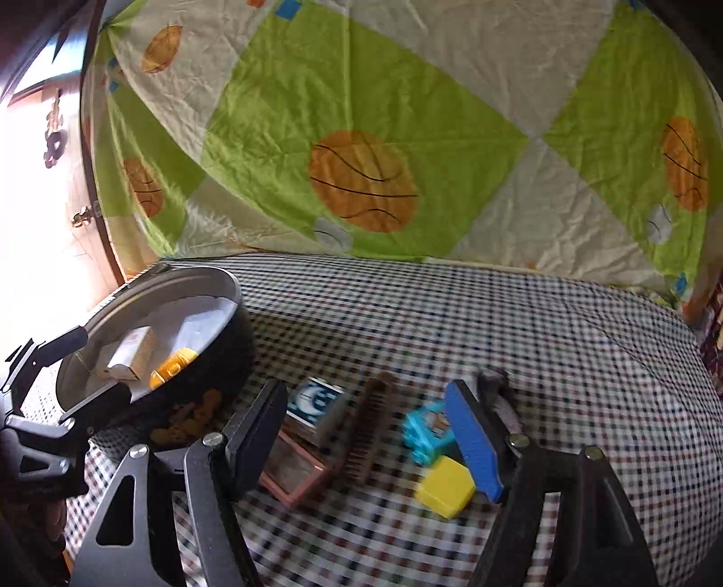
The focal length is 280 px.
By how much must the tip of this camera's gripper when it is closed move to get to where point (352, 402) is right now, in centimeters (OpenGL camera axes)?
(-1.1, -4.1, -9.4)

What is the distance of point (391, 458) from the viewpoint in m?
0.179

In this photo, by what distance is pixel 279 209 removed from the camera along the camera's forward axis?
430 millimetres

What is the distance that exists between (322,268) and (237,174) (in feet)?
0.741

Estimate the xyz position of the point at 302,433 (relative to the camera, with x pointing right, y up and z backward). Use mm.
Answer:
(-45, -90, -186)

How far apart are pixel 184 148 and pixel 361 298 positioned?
1.480ft

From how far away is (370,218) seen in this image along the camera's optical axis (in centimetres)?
39.4

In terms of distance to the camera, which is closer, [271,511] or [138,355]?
[271,511]

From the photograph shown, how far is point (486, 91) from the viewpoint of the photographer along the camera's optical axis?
237 millimetres

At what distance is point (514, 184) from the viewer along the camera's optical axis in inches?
11.93

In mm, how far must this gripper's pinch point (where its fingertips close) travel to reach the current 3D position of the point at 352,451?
76

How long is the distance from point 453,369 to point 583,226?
0.295m

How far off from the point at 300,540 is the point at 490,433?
14.4 cm

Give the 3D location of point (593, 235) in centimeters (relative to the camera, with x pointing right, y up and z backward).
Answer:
(33.5, 11.0, -29.3)

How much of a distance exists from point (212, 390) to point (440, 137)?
1.230ft

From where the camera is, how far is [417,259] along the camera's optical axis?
42.7 centimetres

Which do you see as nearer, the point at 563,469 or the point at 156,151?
the point at 563,469

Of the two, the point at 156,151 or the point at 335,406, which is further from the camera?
the point at 156,151

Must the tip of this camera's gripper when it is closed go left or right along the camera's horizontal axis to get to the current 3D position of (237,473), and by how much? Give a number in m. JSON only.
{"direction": "left", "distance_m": 0.036}

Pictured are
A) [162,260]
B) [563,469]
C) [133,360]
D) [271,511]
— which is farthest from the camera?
[162,260]

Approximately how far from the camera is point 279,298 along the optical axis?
37.0 cm

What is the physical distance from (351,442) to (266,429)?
0.360 ft

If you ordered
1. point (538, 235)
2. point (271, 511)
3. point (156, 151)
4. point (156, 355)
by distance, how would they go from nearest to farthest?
point (271, 511), point (156, 355), point (538, 235), point (156, 151)

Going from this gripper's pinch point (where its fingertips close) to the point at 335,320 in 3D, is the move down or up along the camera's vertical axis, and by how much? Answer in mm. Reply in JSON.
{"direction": "up", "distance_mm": 25}

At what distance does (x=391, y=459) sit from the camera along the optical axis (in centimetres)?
17.8

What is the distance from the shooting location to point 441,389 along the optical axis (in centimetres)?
22.8

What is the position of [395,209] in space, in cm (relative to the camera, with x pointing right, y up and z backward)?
(4.4, 14.4, -37.5)
